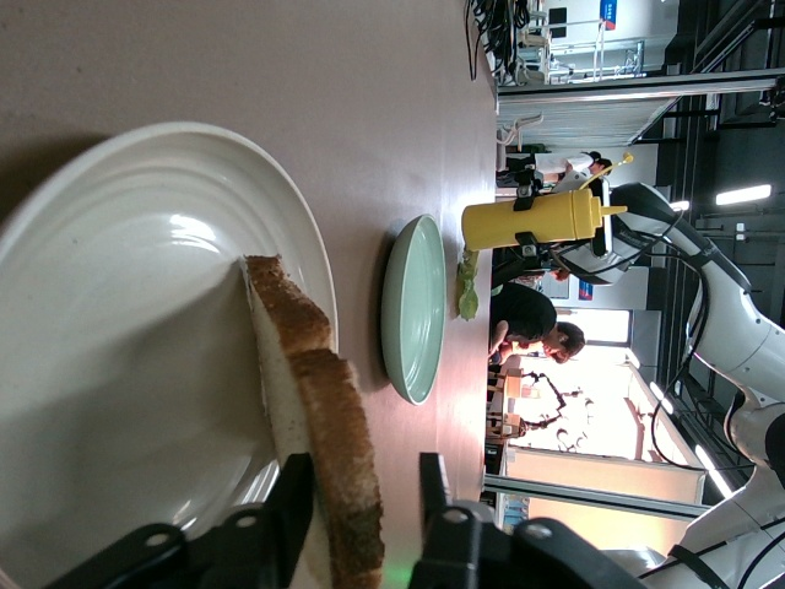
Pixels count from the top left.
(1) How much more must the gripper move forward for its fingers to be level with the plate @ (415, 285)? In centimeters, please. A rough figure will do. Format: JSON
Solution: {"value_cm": 39}
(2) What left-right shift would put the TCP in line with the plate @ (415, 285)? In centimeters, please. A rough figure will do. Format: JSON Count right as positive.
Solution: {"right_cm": 3}
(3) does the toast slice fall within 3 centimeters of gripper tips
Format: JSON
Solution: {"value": false}
